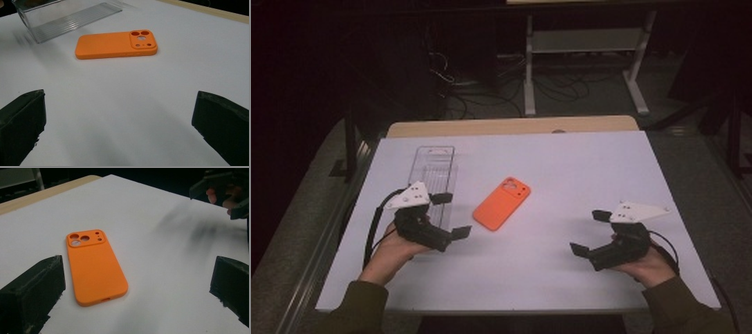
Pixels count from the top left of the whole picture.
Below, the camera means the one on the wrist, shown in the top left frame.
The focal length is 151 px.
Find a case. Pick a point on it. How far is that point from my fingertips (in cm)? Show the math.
Where the fingertips would meet: pixel (115, 91), depth ~ 11.2 cm
Case: pixel (116, 43), depth ~ 28.8 cm
Forward = object depth - fingertip depth = 28.8 - 11.2 = 17.6 cm
Right of the fingertips ~ 1.6 cm
Down from the fingertips ~ -8.1 cm
Total distance = sqrt(forward**2 + right**2 + down**2) = sqrt(17.6**2 + 1.6**2 + (-8.1)**2) = 19.4 cm
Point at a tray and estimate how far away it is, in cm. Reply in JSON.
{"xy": [68, 16], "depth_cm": 43.6}
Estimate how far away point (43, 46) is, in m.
0.335
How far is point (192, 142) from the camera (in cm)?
15.9
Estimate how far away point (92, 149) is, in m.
0.166
